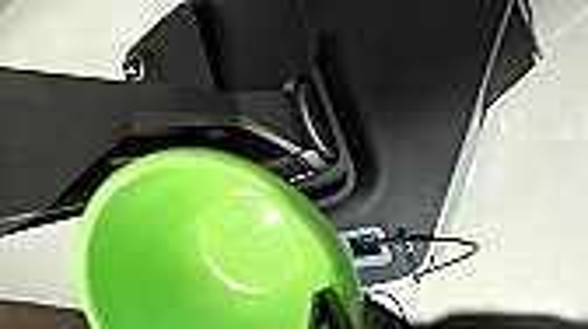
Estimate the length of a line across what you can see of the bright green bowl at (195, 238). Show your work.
Physical size ≈ 12.0 cm
Edges: (78, 238), (337, 238)
Apparent size = 337 - 78 = 259 px
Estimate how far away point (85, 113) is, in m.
0.182
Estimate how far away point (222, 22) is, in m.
0.579
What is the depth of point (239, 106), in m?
0.310
